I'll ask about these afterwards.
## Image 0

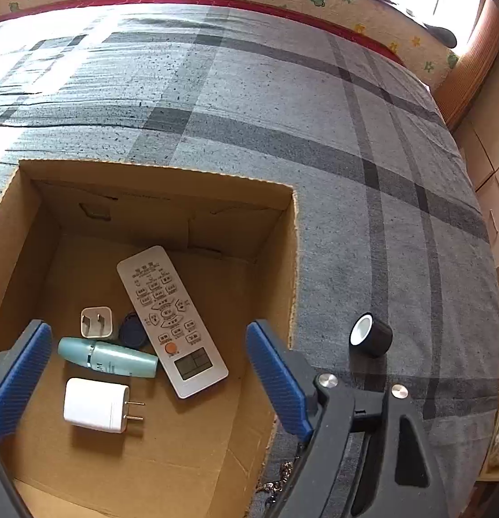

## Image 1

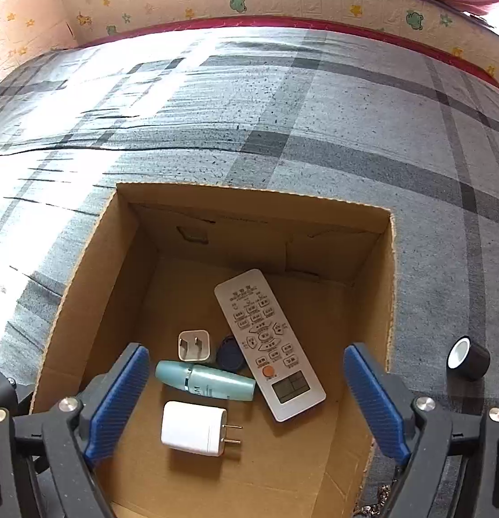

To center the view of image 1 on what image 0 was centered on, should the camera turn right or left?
Right
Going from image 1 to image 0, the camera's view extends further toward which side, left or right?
Right
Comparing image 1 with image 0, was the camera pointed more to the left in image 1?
Yes
